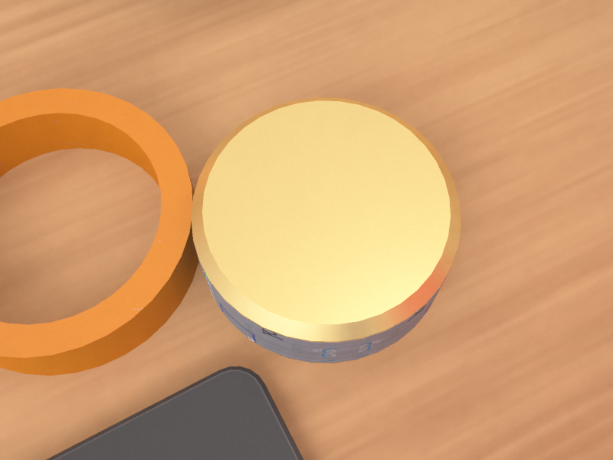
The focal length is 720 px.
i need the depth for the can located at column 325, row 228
Maybe 0.220 metres.

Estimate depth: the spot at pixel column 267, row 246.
Maybe 0.218 metres.

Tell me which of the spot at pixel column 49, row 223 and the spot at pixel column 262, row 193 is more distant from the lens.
The spot at pixel column 49, row 223 is further away.

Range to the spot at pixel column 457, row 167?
0.269 metres, roughly.

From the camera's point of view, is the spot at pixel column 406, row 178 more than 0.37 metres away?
no

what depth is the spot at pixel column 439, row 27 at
The depth is 0.295 metres.

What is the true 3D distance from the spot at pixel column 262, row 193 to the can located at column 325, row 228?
About 0.023 metres.

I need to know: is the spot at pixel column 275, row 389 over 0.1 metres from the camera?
yes

